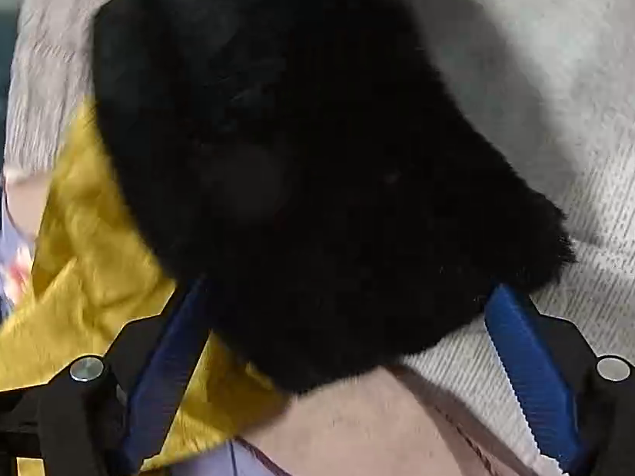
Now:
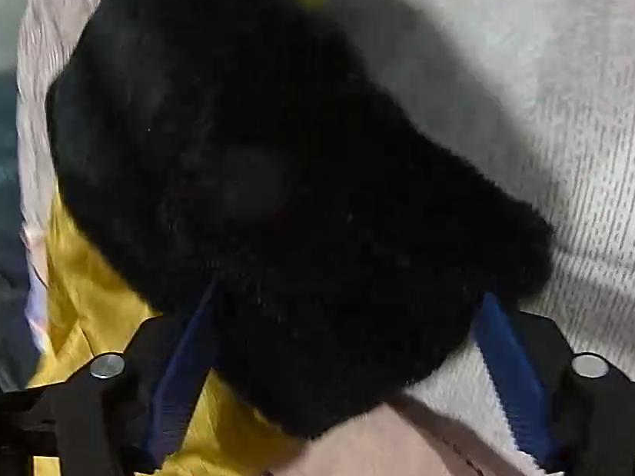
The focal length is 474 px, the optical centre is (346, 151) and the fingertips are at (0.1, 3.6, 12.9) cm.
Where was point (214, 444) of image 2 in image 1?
[203, 395]
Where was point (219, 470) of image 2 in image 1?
[197, 425]
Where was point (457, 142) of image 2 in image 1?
[488, 128]
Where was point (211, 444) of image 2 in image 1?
[200, 395]
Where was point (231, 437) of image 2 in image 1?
[220, 390]
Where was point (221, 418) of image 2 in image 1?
[213, 373]
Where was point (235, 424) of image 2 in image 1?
[225, 380]
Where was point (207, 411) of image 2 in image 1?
[204, 363]
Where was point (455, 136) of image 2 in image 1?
[487, 122]
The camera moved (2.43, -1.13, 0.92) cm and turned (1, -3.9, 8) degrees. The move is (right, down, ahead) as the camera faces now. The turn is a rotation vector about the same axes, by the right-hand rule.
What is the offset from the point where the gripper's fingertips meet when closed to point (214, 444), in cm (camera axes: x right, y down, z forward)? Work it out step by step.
In image 1: (203, 395)
Lens distortion: too large to triangulate
Depth ≈ 16.3 cm
Right of the camera ≈ -5.4 cm
Down from the camera ≈ 12.1 cm
Offset = (right, down, depth) - fingertips = (-5.4, 12.1, 16.3) - (0.1, 3.6, 12.9) = (-5.5, 8.5, 3.4) cm
Would closing now pinch that exact spot? no
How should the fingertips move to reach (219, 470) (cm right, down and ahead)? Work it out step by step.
In image 1: (197, 425)
Lens distortion: too large to triangulate
Depth ≈ 17.1 cm
Right of the camera ≈ -5.7 cm
Down from the camera ≈ 14.2 cm
Offset = (right, down, depth) - fingertips = (-5.7, 14.2, 17.1) - (0.1, 3.6, 12.9) = (-5.8, 10.6, 4.2) cm
Would closing now pinch that exact spot? no
